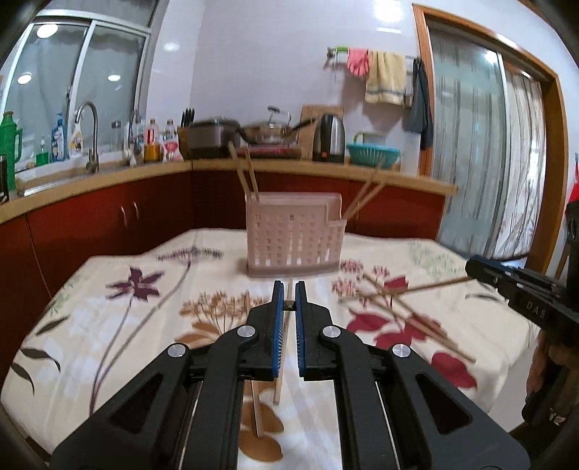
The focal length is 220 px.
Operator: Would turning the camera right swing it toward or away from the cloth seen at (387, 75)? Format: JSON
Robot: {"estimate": "toward"}
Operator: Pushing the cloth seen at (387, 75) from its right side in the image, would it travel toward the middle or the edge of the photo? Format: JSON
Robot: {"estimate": "the middle"}
